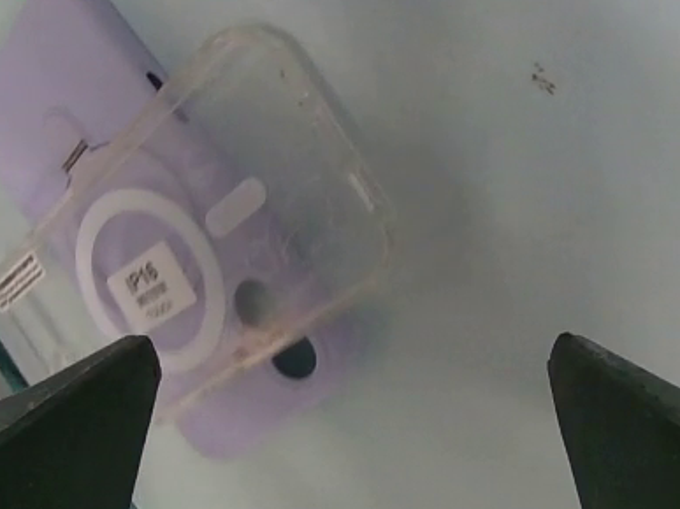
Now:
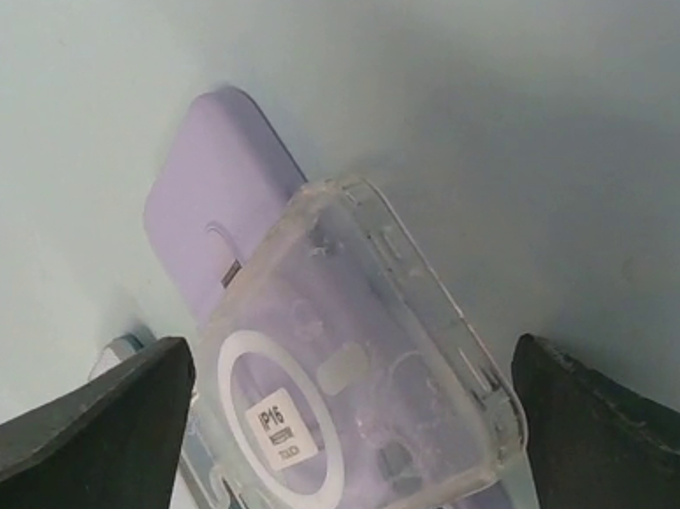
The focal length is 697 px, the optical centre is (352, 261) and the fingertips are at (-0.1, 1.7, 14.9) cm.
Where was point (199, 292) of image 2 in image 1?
[33, 185]
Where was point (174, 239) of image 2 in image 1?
[5, 134]
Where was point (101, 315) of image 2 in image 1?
out of view
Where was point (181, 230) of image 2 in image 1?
[15, 123]
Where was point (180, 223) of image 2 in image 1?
[13, 116]
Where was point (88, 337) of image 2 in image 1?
out of view
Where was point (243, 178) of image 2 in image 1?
[93, 59]
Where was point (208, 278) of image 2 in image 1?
[45, 168]
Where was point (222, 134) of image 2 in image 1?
[70, 17]
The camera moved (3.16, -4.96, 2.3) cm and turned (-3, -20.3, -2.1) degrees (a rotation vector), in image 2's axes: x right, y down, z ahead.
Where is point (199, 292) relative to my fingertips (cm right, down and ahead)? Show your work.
Match in image 1: (33, 185)
Lens distortion: small
Without the rotation = (33, 185) rotated by (3, 20.3, 2.1) degrees = (302, 149)
Shift in y = 149 - 292 = -143 px
Pixels from centre = 149 - 261 = -112 px
Depth = (focal length * move down - pixels from centre * move ahead) / shift = (697 * (-4.96) - (-112) * 2.3) / (-143) = (-3457.12 - (-257.6)) / (-143) = -3199.52 / (-143) = 22.4 cm
Right of the camera = (x - centre x) * depth / focal length = (199 - 352) * 22.4 / 697 = -4.9 cm
Down from the camera = (y - centre y) * depth / focal length = (292 - 261) * 22.4 / 697 = 1.0 cm
From the fingertips = (right, down, depth) - fingertips = (-4.9, 1.0, 22.4) - (-0.1, 1.7, 14.9) = (-4.8, -0.7, 7.5) cm
Would closing now pinch that exact spot? no
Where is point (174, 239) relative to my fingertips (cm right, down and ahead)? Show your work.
Match in image 1: (5, 134)
Lens distortion: small
Without the rotation = (5, 134) rotated by (3, 20.3, 2.1) degrees = (280, 103)
Shift in y = 103 - 239 = -136 px
Pixels from centre = 103 - 261 = -158 px
Depth = (focal length * move down - pixels from centre * move ahead) / shift = (697 * (-4.96) - (-158) * 2.3) / (-136) = (-3457.12 - (-363.4)) / (-136) = -3093.72 / (-136) = 22.7 cm
Right of the camera = (x - centre x) * depth / focal length = (174 - 352) * 22.7 / 697 = -5.8 cm
Down from the camera = (y - centre y) * depth / focal length = (239 - 261) * 22.7 / 697 = -0.7 cm
From the fingertips = (right, down, depth) - fingertips = (-5.8, -0.7, 22.7) - (-0.1, 1.7, 14.9) = (-5.7, -2.4, 7.8) cm
Would closing now pinch that exact spot? no
